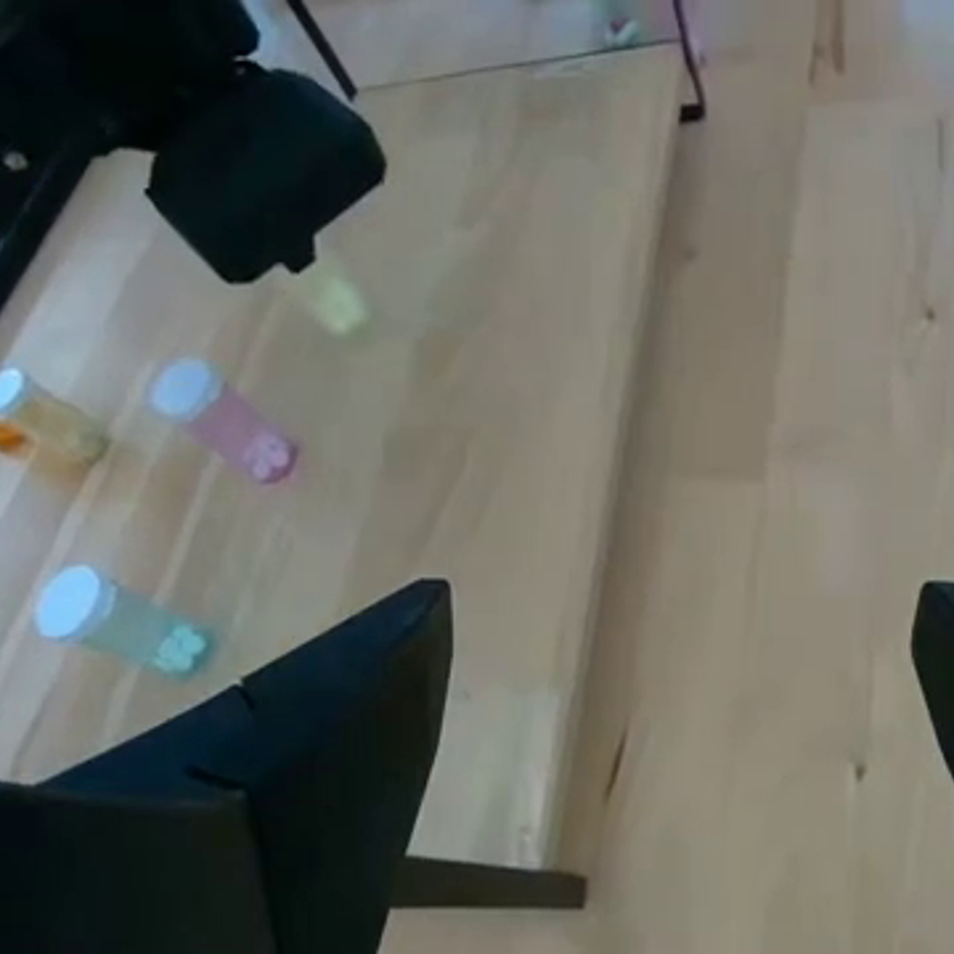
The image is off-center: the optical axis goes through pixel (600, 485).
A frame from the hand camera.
Prompt: Please report the offset of the pink bottle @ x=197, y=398 from the fingertips as a signed x, y, z triple in cm along the camera axes x right, y up, z forward.
Response: (-16.5, 5.3, 21.9)

